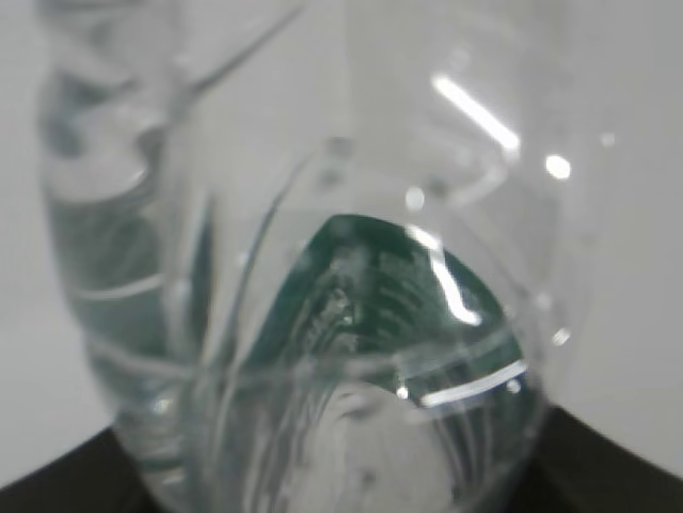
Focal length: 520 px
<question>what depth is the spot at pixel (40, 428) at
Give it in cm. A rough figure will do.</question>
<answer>It's roughly 29 centimeters from the lens.</answer>
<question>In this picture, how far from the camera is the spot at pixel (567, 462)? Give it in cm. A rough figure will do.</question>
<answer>7 centimeters or so.</answer>
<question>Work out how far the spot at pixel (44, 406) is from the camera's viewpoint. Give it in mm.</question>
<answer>The camera is 287 millimeters from the spot at pixel (44, 406).</answer>
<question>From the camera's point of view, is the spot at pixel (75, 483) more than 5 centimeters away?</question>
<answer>yes</answer>
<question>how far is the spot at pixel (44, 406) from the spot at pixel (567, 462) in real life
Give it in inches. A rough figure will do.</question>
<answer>Around 12 inches, point to point.</answer>
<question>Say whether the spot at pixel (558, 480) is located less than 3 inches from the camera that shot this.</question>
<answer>yes</answer>
